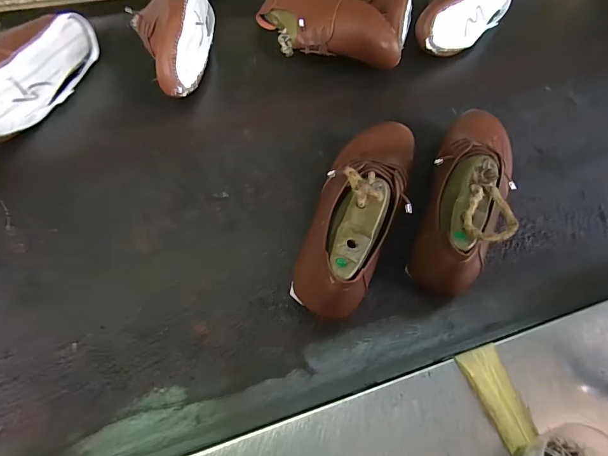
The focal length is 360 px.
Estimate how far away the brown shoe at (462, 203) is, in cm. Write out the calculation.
Opposite edges: (492, 114), (444, 295)
True size parallel to the image plane ≈ 20.0 cm
Size in pixels = sqrt((492 - 444)^2 + (295 - 114)^2) = 187 px
Distance from the camera = focal length * true size / size in pixels = 360 * 20.0 / 187 = 38.5 cm
